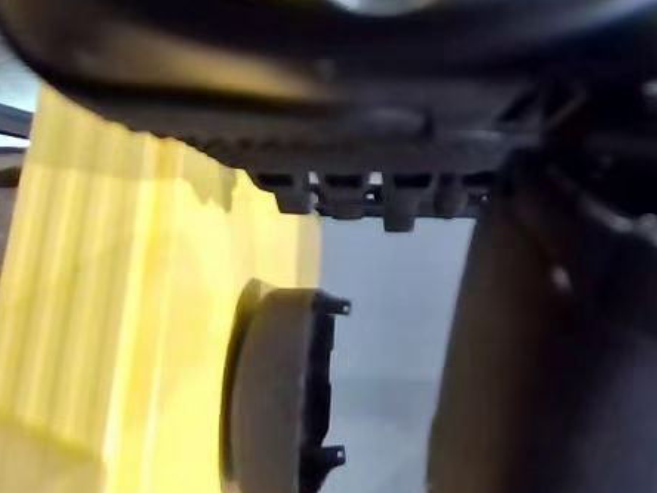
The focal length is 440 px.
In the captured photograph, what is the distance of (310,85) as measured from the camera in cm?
4.9

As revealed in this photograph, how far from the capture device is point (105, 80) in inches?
2.07

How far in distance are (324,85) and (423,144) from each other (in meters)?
0.02

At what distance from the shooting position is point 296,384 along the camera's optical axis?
0.22 meters

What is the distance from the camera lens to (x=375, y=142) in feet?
0.20

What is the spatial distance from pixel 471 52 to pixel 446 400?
47mm

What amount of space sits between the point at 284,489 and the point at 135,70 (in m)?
0.23

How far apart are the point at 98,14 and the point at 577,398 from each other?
0.06 m

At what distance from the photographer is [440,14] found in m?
0.04

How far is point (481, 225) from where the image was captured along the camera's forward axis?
56 mm

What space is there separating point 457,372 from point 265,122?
42 millimetres

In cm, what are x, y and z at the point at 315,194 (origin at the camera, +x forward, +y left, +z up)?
(12.1, 0.3, 1.4)

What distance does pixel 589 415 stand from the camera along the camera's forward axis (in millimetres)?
42

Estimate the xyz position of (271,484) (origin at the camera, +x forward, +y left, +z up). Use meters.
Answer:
(0.228, 0.030, -0.124)

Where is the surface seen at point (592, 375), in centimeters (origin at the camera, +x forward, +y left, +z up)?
(4.1, -2.6, -1.3)

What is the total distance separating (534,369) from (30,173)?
157mm

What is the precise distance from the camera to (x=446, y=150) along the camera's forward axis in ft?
0.20

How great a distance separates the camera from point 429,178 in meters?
0.09
